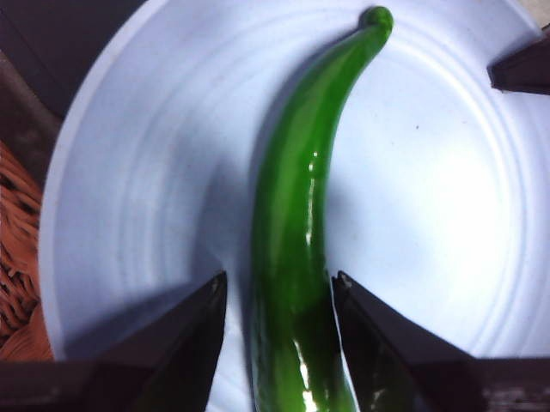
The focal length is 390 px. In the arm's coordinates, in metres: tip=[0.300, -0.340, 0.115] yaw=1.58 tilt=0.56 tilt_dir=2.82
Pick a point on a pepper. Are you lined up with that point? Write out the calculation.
Pepper: pixel (302, 196)
Going straight down, the gripper lands at: (281, 285)
Error right in the image: about 0.003 m
Error up in the image: about 0.028 m
Image right, in the arm's axes = (cos(yaw), sin(yaw)) = (cos(1.58), sin(1.58)) = (-0.009, 1.000)
Image up, in the arm's axes = (-sin(yaw), cos(yaw)) = (-1.000, -0.009)
Move = error right * image right + error up * image up = 0.003 * (-0.009, 1.000) + 0.028 * (-1.000, -0.009) = (-0.028, 0.003) m
New position = tip + move = (0.300, -0.340) + (-0.028, 0.003) = (0.272, -0.337) m
Length of the move = sqrt((-0.028)^2 + 0.003^2) = 0.028 m
Lined up (within 0.02 m)? 0.028 >= 0.02, so no
